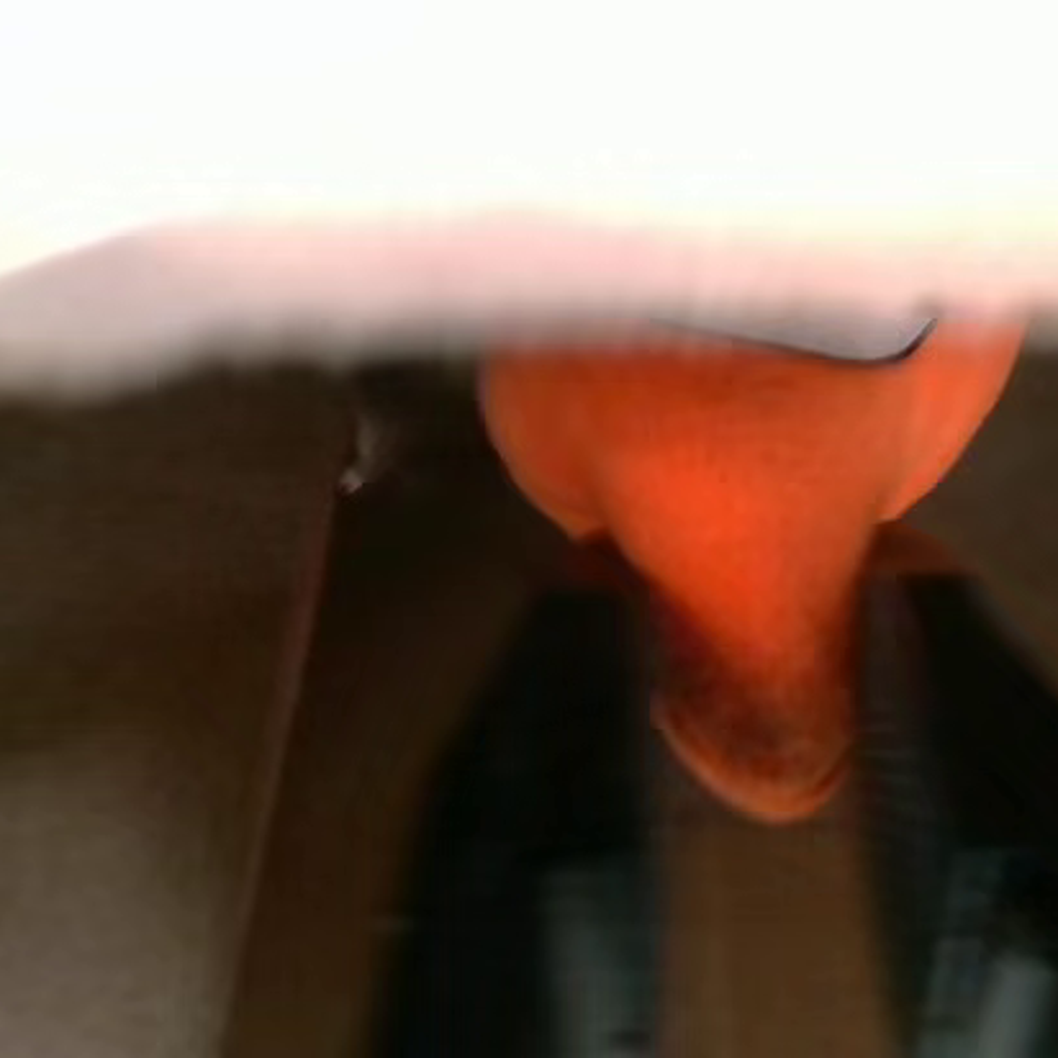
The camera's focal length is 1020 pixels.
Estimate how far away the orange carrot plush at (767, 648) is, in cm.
8.7
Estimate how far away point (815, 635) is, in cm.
8.5
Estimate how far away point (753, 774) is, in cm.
8.6
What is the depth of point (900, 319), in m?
0.081
